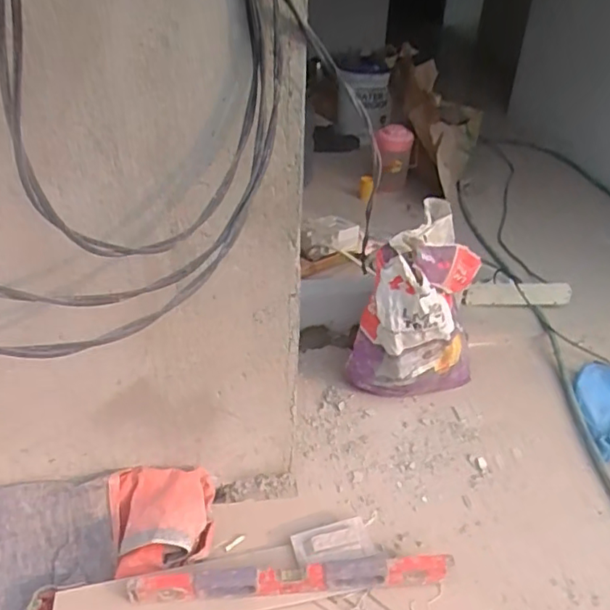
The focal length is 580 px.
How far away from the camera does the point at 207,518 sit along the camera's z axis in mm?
1157

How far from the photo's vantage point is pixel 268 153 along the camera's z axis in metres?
0.844

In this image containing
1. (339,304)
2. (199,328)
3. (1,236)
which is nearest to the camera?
(1,236)

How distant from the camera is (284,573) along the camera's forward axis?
1.111 metres

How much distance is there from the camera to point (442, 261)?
1319mm

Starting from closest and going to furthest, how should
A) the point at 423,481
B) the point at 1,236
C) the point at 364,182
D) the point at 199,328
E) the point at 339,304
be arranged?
the point at 1,236 → the point at 199,328 → the point at 423,481 → the point at 339,304 → the point at 364,182

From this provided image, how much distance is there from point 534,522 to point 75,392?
0.960 metres

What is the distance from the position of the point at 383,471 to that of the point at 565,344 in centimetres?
75.1

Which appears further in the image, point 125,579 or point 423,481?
point 423,481

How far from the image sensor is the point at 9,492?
46.09 inches

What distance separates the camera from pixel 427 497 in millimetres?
1263

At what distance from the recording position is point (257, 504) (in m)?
1.257

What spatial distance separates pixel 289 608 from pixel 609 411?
946 mm

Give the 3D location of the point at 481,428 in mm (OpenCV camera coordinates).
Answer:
(431, 302, 1438)

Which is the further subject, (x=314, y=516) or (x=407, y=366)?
(x=407, y=366)

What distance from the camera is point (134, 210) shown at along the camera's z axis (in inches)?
34.51

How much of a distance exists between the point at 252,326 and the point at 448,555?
58.1 centimetres

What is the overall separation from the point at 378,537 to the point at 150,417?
511 mm

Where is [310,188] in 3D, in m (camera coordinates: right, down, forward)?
(0.026, -0.522, 2.603)

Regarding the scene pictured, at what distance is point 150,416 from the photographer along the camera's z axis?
1143 millimetres

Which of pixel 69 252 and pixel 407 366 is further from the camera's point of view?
pixel 407 366

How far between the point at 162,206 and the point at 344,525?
2.369ft

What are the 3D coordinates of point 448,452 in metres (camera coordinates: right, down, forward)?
(0.337, 0.347, 1.378)
